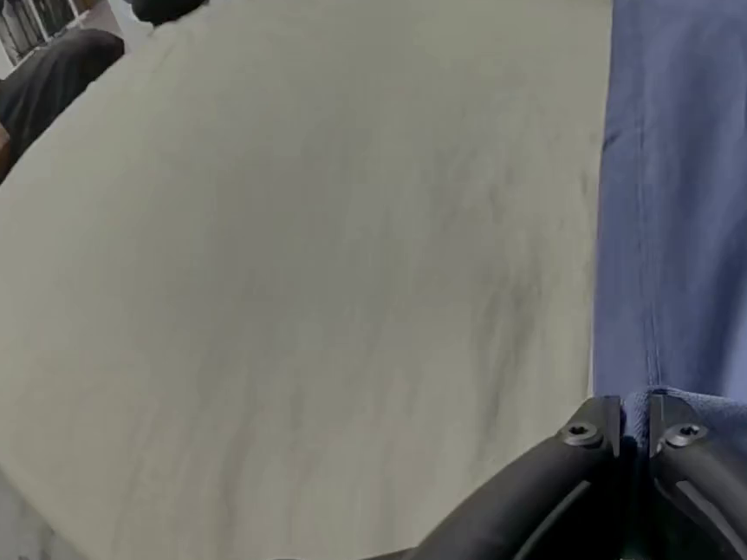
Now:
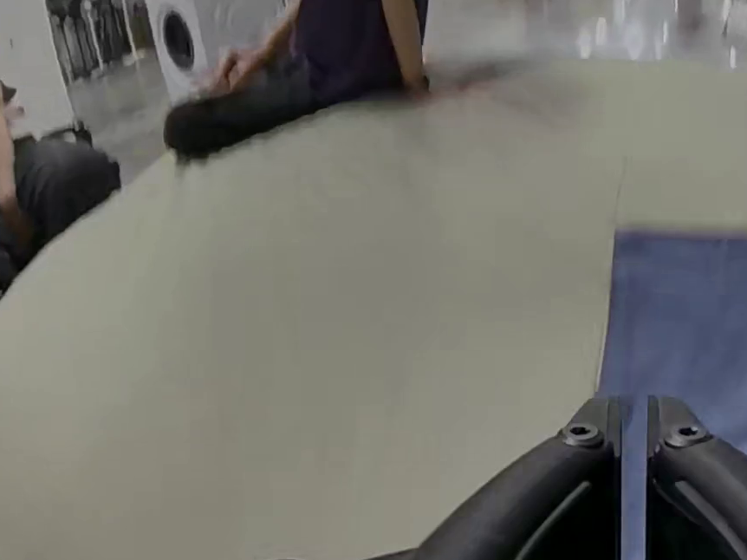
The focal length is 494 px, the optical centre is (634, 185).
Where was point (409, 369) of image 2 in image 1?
[423, 82]
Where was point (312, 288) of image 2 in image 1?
[312, 59]
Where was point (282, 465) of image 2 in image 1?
[295, 185]
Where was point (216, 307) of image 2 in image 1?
[213, 104]
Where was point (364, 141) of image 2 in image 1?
out of view
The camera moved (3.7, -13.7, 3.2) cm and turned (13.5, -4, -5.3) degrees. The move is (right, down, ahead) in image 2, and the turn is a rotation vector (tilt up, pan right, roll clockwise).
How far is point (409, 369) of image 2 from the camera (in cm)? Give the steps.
Same point in image 1: (423, 82)
Lens distortion: too large to triangulate
Estimated depth ≈ 31.1 cm
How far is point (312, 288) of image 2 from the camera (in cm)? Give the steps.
Same point in image 1: (312, 59)
Lens distortion: too large to triangulate
Estimated depth ≈ 37.6 cm
